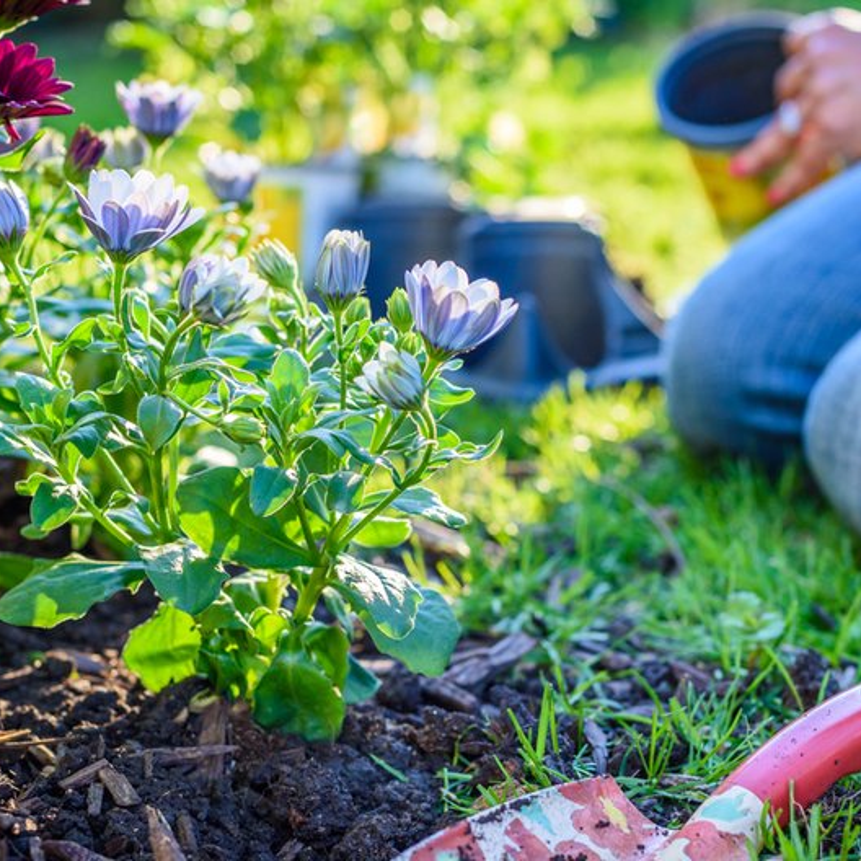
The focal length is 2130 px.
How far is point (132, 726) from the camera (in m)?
0.864
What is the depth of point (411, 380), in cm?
73.9
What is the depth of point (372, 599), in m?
0.778
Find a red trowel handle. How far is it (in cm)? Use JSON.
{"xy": [847, 736], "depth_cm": 81.2}
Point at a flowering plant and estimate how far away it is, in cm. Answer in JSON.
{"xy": [253, 455], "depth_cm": 81.5}
